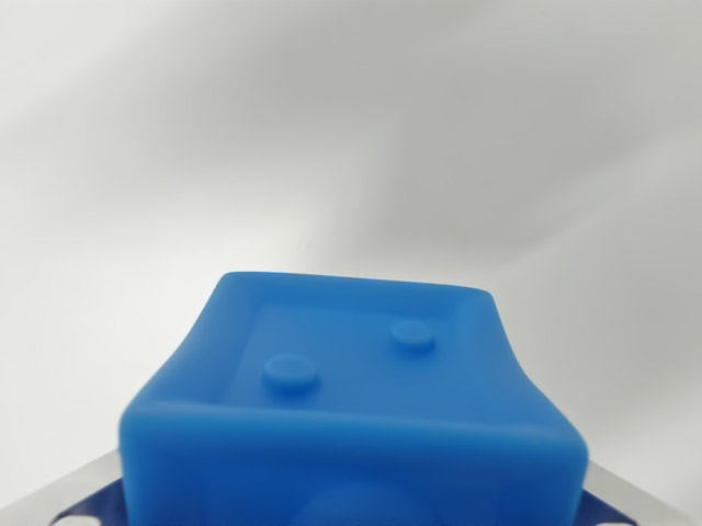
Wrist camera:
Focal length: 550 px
depth at the point at 242,21	0.176 m.
front-most of the point at 409,246, the point at 392,349	The point at 392,349.
camera depth of the point at 71,372	0.214 m.
point-to-point distance the point at 71,372–the point at 601,193	0.205 m.
